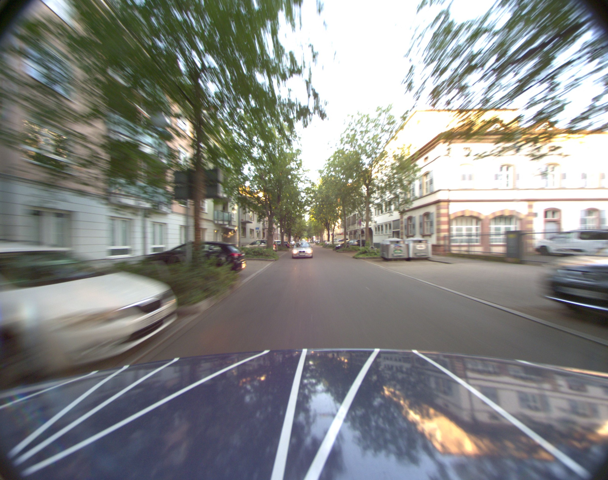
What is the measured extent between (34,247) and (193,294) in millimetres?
7025

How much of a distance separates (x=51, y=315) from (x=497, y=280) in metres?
11.5

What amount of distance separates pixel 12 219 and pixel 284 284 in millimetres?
8634

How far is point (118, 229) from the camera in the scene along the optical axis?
10517 mm

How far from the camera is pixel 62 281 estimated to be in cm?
320

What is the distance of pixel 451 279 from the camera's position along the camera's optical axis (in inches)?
342

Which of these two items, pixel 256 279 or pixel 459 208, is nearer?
pixel 256 279

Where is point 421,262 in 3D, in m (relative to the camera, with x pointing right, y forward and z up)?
(7.93, 14.58, -1.40)

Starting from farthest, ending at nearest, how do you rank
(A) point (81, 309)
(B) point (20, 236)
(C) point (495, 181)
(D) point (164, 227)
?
(C) point (495, 181) → (D) point (164, 227) → (B) point (20, 236) → (A) point (81, 309)

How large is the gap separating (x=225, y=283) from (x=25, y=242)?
262 inches

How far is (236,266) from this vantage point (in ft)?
27.3

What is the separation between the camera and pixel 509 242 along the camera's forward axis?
11.5 meters

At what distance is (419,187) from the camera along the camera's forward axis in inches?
796

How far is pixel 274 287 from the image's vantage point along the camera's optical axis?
767cm

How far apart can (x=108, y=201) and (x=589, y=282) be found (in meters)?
15.2

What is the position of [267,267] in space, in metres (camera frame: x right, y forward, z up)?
(-2.33, 13.24, -1.57)

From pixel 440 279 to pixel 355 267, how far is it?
183 inches

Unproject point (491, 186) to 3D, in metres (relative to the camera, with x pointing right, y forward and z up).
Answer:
(14.81, 17.00, 4.47)

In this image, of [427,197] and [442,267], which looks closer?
[442,267]

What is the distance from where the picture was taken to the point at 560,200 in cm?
1685

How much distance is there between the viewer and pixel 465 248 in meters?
17.1

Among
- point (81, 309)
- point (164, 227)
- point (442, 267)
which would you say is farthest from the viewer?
point (164, 227)

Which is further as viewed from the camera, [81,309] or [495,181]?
[495,181]
